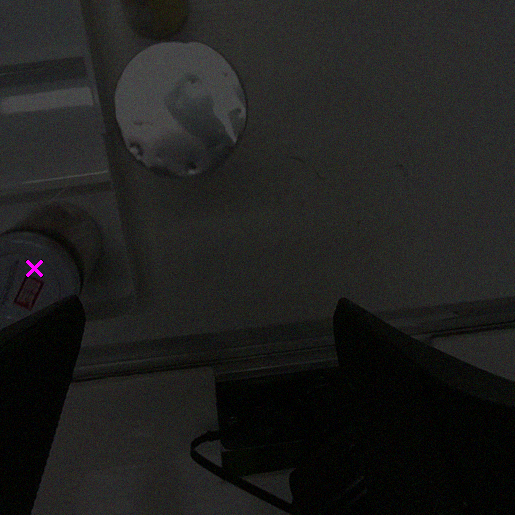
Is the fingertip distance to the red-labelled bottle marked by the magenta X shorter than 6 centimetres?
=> no
